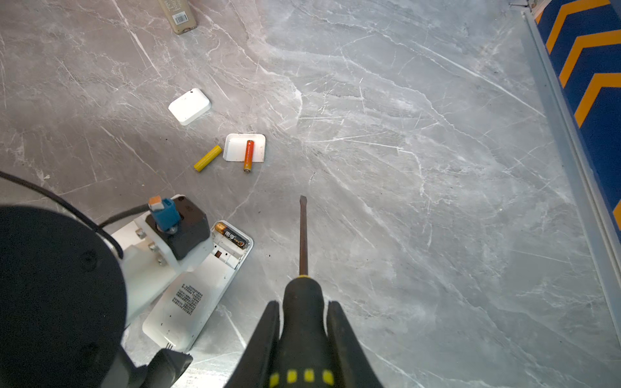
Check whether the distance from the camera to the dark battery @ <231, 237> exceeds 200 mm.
Yes.
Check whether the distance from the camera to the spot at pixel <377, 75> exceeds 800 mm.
No.
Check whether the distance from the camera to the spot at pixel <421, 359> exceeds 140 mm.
Yes.
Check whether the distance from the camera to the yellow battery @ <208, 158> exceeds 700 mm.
No.
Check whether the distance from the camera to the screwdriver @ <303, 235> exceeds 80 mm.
Yes.
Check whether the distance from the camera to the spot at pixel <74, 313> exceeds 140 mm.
No.
